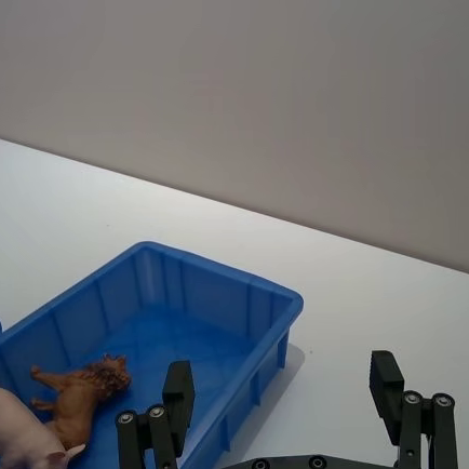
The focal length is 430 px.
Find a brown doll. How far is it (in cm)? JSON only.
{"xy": [78, 394], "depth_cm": 31.3}
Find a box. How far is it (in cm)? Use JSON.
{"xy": [251, 290], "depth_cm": 37.6}
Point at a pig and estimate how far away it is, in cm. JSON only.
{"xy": [7, 431], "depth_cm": 26.3}
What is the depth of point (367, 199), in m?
0.54
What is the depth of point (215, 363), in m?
0.38
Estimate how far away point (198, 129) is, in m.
0.60
